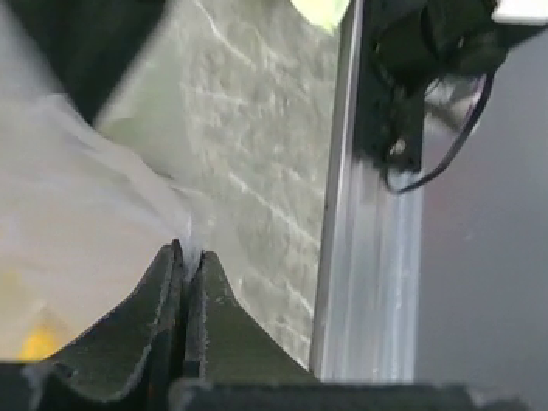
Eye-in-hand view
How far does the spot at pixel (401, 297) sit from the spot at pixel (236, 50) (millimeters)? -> Close to 241 millimeters.
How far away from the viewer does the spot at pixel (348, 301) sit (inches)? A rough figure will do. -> Roughly 19 inches from the viewpoint.
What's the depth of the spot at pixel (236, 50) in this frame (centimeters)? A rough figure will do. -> Approximately 48 centimeters.
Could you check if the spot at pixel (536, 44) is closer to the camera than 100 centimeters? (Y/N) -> Y.
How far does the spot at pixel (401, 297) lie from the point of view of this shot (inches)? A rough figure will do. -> Roughly 20 inches.
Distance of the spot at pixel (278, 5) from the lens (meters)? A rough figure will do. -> The camera is 0.51 meters from the spot at pixel (278, 5).
